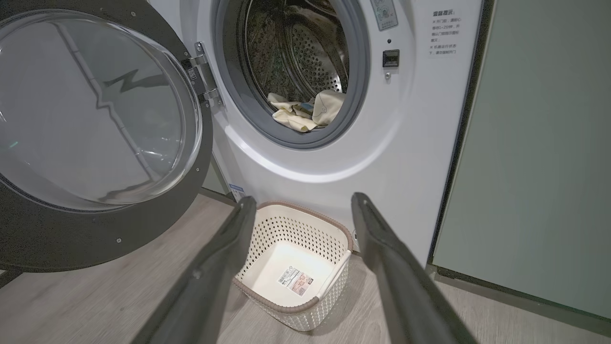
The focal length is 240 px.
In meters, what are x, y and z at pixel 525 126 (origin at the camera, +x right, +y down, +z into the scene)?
(0.266, -0.055, 0.269)

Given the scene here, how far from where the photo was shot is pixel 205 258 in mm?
71

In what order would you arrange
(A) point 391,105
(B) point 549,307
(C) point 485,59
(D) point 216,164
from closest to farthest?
(C) point 485,59 < (A) point 391,105 < (B) point 549,307 < (D) point 216,164

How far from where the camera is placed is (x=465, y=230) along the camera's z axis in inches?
15.52

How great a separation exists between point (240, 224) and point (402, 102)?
325 mm

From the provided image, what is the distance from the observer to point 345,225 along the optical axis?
0.55m

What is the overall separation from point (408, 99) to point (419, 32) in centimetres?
8.5

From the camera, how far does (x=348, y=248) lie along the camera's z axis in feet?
1.52

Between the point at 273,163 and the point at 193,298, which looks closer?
the point at 193,298

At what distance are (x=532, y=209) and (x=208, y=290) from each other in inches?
17.14

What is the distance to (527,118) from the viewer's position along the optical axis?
264mm

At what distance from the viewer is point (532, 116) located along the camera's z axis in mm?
260

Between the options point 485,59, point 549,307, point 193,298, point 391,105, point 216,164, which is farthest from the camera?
point 216,164

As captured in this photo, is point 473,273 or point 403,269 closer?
point 403,269

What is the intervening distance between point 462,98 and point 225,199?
876mm

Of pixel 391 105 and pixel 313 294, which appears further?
pixel 313 294

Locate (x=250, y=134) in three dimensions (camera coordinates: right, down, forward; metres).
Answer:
(-0.135, -0.092, 0.575)

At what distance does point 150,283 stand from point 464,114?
86.0 cm

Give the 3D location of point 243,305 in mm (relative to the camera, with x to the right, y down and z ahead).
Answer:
(-148, 321, 559)

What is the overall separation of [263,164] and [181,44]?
30.3 centimetres

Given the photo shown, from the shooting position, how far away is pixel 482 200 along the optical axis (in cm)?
35.0

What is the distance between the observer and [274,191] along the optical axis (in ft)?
2.06

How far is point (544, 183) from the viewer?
292 mm
